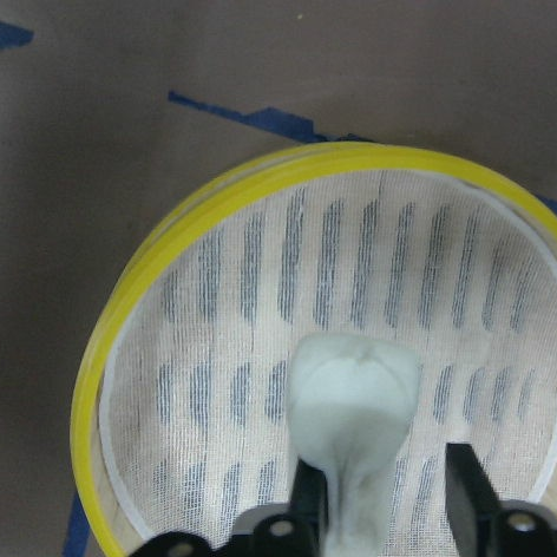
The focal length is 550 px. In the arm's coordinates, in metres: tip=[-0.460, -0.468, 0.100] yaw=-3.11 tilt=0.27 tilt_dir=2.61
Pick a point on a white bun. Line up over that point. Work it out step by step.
White bun: at (354, 390)
Where the gripper would land: (380, 471)
Gap right in the picture ≈ -0.003 m
Gap up in the picture ≈ 0.021 m
Picture right, in the arm's axes = (cos(yaw), sin(yaw)) = (cos(-3.11), sin(-3.11)) = (-1.000, -0.032)
Picture up, in the arm's axes = (-sin(yaw), cos(yaw)) = (0.032, -1.000)
Move = gap right × picture right + gap up × picture up = -0.003 × (-1.000, -0.032) + 0.021 × (0.032, -1.000) = (0.004, -0.021) m
New position = tip + move = (-0.460, -0.468) + (0.004, -0.021) = (-0.456, -0.489) m
Distance to move = √(0.004² + (-0.021)²) = 0.021 m
Lined up already (within 0.02 m)? 0.021 ≥ 0.02, so no
